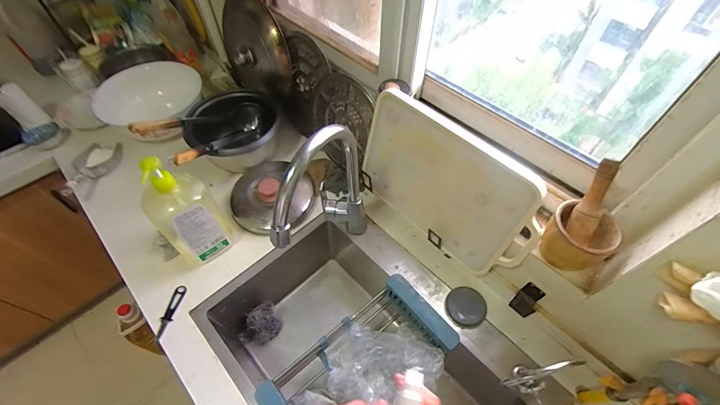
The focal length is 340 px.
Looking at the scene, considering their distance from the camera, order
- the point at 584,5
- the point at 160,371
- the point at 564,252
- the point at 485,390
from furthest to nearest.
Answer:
the point at 160,371
the point at 485,390
the point at 584,5
the point at 564,252

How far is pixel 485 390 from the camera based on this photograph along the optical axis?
0.99 meters

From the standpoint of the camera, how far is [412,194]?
0.75 meters

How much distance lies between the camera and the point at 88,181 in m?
0.91

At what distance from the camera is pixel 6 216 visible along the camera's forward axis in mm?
1012

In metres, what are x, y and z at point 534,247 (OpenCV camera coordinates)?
(0.318, 0.082, 0.612)

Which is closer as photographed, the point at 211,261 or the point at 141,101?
the point at 211,261

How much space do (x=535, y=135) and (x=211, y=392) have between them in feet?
2.65

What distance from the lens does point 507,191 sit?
57.5cm

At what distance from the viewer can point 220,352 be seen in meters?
0.68

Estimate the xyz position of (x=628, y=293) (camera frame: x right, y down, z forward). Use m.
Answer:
(0.414, 0.140, 0.518)

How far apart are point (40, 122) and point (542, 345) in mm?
1501

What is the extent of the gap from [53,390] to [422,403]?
1771 mm

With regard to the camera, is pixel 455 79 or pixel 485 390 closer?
pixel 455 79

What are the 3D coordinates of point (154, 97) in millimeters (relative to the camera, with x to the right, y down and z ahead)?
(-646, -332, 1059)

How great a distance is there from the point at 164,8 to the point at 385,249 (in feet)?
3.17

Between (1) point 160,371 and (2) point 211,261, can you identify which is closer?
(2) point 211,261

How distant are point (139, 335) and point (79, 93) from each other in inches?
34.73

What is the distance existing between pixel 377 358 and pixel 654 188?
0.55 meters

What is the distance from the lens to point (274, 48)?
919 mm

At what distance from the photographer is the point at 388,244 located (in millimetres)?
836

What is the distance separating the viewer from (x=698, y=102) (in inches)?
17.69

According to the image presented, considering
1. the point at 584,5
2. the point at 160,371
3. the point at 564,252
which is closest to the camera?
the point at 564,252
